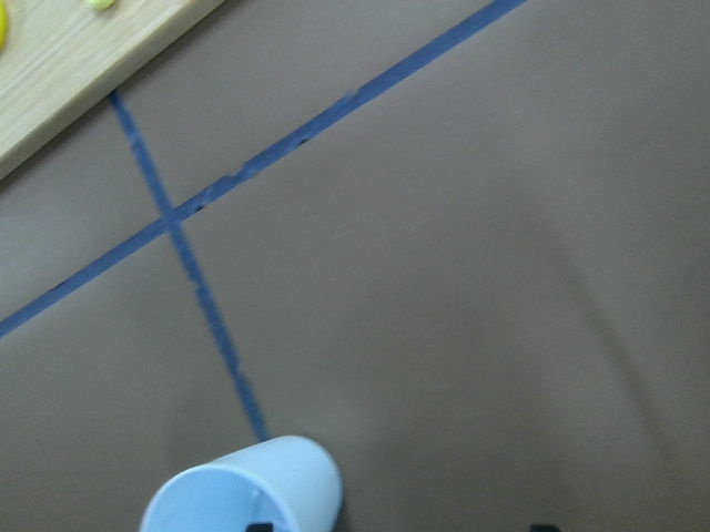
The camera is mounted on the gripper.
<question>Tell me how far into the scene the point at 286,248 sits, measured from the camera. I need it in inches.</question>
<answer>About 11.7 in</answer>
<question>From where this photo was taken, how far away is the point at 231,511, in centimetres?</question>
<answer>About 27.0 cm</answer>
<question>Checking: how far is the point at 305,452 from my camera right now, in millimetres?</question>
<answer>About 270 mm</answer>
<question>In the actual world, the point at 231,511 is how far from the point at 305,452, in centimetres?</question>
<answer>About 5.0 cm</answer>
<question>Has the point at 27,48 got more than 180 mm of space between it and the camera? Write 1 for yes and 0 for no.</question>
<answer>1</answer>
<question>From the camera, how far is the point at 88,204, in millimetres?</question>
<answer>About 337 mm</answer>
